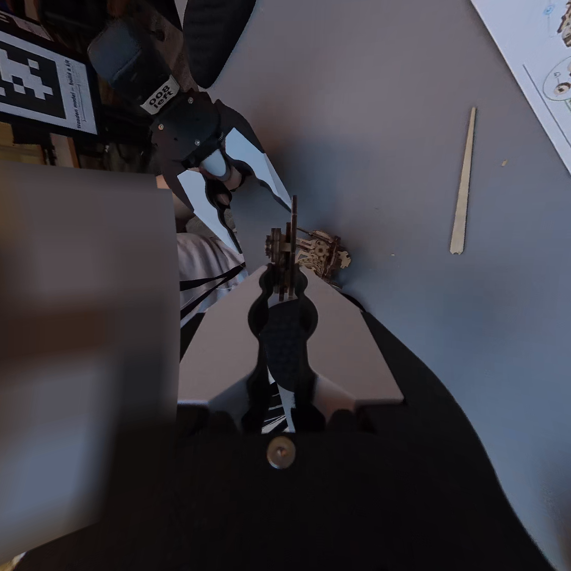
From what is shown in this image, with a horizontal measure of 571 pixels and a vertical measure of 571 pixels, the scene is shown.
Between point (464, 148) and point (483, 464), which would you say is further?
point (464, 148)

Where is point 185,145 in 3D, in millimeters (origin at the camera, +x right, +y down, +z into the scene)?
(-101, -143, 244)

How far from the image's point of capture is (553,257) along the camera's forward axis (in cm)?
15.7

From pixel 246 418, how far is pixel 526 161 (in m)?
0.39

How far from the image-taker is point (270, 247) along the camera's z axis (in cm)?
14.1

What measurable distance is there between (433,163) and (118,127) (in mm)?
3043

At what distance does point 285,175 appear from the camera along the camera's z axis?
1.021ft

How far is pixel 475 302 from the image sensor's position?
190 mm

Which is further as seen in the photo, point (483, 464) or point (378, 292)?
point (378, 292)

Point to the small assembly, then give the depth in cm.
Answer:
[321, 253], 23.9 cm

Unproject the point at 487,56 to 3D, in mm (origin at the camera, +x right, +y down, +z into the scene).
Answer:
(139, -157, 165)

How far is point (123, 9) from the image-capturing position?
2.09 m

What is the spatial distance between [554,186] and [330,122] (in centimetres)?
19.4

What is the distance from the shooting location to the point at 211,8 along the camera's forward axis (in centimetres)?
33.5

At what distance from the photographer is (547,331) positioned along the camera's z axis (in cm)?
16.4

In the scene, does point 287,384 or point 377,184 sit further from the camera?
point 287,384

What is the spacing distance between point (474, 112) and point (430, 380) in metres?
0.21

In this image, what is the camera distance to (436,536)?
0.04m
